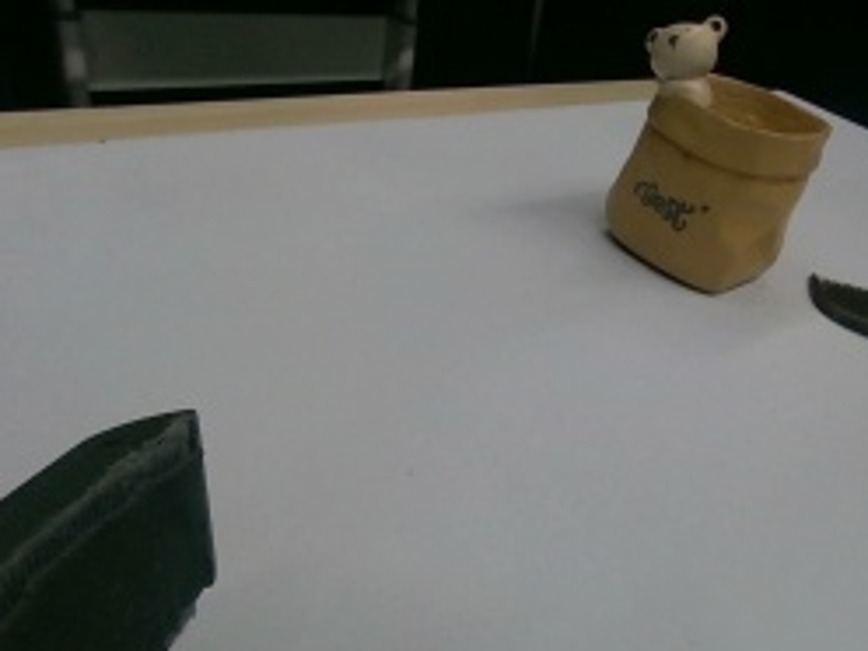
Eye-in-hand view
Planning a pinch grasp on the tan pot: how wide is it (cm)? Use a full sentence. From the image, the width of the tan pot is estimated at 7.5 cm.
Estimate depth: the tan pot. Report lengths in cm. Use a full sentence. The depth of the tan pot is 31.6 cm.
